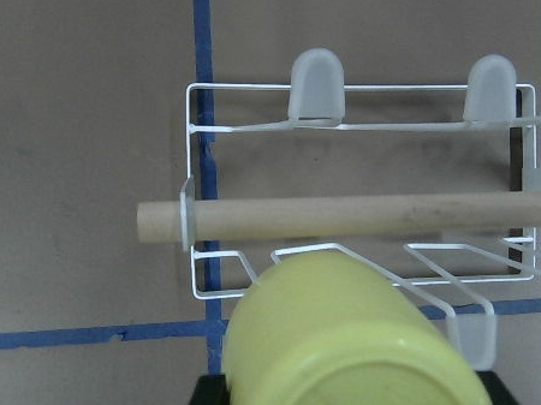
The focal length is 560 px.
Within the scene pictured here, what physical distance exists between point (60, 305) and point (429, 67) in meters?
0.280

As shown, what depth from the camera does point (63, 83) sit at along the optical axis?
1.125 ft

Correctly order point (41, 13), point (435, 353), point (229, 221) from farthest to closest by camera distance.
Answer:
point (41, 13) > point (229, 221) > point (435, 353)

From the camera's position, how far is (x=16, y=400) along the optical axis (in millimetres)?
353

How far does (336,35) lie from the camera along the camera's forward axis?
0.357m

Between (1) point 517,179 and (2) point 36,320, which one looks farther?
(1) point 517,179

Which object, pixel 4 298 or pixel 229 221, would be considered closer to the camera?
pixel 229 221

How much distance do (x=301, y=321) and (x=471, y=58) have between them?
0.292 m

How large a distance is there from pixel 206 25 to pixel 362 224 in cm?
20.7

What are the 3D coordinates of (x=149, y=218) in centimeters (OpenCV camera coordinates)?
(-3.9, 0.5, 18.4)

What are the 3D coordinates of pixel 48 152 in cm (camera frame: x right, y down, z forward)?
(-13.3, -3.0, 34.5)

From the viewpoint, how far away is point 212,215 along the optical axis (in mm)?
185

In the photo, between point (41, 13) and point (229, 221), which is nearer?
point (229, 221)

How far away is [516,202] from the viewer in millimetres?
198

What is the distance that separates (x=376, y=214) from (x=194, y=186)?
0.583 ft

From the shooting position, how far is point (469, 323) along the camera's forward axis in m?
0.221

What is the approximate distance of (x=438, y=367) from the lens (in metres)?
0.124

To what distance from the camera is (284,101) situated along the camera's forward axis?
356 mm

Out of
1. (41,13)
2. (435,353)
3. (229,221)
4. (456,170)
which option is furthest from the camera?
(456,170)

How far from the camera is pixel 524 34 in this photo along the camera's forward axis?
0.370m

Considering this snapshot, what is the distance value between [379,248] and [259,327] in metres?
0.231

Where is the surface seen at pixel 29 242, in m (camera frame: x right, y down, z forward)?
(-0.145, 0.024, 0.347)

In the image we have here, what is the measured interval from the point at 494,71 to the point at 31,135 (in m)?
0.265
